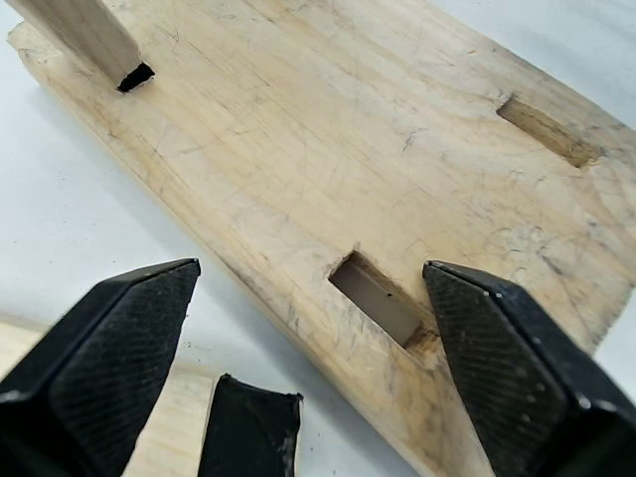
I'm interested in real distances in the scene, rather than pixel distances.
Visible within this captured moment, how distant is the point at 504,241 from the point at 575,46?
0.17m

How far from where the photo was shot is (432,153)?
4.37 inches

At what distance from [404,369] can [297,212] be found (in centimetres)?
5.9

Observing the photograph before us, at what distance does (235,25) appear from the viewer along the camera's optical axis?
0.13 meters

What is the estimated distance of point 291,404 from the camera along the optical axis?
10.3 centimetres

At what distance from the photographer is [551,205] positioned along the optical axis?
10.4cm

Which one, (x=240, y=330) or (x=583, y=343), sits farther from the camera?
(x=240, y=330)

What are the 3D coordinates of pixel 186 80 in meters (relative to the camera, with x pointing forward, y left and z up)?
(0.120, 0.052, 0.069)

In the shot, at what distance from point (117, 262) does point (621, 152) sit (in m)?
0.20

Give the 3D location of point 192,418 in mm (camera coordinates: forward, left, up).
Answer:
(99, 41, -54)

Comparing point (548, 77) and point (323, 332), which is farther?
point (548, 77)

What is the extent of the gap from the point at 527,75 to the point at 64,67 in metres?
0.19

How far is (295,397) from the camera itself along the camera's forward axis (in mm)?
105

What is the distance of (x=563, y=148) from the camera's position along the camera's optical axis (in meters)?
0.12

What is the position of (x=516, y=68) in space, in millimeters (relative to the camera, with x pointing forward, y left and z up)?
(123, -82, 76)

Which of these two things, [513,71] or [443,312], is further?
[513,71]

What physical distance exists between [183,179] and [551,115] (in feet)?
0.46

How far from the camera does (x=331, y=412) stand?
11.0 centimetres

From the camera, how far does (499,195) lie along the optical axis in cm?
10.5

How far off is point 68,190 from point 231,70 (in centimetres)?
9.4

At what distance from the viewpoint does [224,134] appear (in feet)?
0.37
